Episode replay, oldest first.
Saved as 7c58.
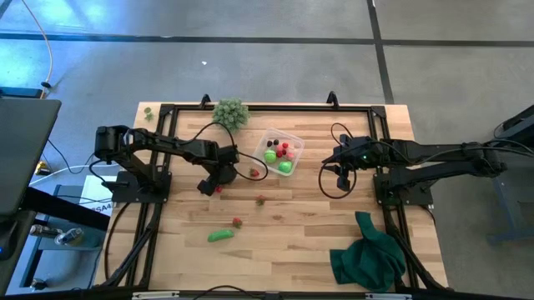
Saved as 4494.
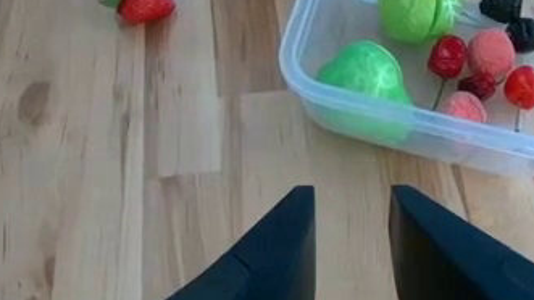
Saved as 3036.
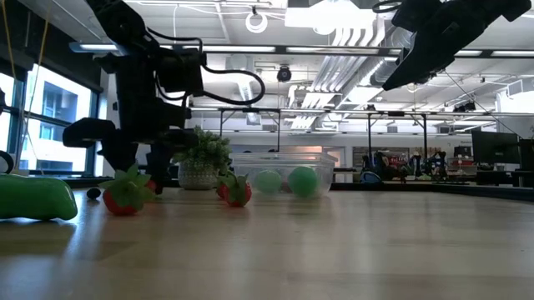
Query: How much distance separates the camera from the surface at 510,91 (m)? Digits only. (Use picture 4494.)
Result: 0.304
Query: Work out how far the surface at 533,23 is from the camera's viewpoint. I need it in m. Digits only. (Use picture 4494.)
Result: 0.315
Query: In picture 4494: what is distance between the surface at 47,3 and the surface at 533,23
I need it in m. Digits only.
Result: 0.311
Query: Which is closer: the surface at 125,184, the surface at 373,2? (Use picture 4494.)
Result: surface at 125,184
